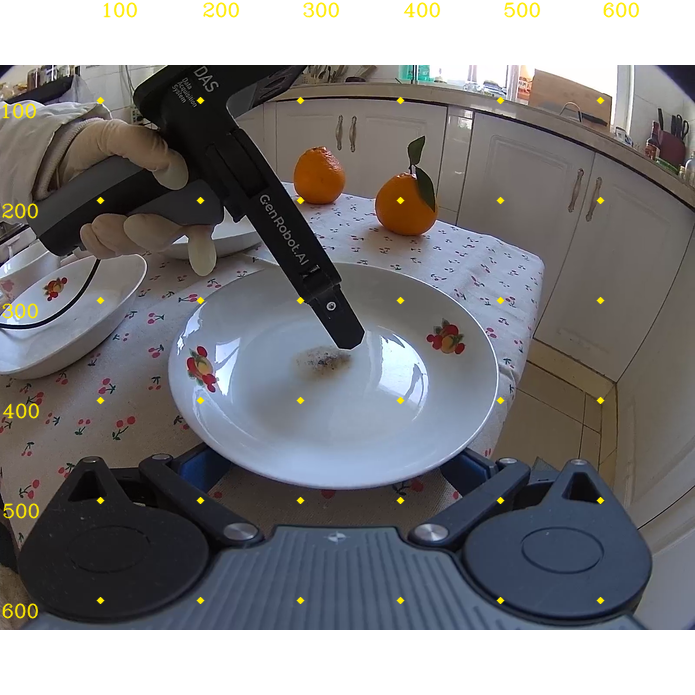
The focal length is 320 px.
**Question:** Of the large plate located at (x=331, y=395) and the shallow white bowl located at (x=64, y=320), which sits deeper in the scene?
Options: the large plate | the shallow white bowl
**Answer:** the shallow white bowl

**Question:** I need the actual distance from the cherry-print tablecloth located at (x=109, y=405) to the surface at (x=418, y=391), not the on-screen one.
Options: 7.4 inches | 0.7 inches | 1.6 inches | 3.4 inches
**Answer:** 7.4 inches

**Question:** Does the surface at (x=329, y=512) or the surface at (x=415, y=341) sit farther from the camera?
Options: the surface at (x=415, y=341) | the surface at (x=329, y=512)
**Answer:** the surface at (x=415, y=341)

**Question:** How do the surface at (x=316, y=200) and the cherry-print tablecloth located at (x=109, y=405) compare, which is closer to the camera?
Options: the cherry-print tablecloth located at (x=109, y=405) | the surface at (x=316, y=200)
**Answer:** the cherry-print tablecloth located at (x=109, y=405)

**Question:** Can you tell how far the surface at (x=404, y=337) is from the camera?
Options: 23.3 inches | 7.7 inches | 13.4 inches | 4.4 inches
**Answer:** 7.7 inches

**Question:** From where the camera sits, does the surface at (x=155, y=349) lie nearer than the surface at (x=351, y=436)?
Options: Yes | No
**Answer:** No

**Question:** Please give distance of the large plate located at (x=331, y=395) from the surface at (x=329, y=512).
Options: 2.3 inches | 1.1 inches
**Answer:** 2.3 inches

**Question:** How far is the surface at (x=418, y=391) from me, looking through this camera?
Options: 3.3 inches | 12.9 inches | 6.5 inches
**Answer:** 6.5 inches

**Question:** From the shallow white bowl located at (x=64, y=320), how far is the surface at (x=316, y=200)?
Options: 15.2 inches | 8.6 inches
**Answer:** 15.2 inches

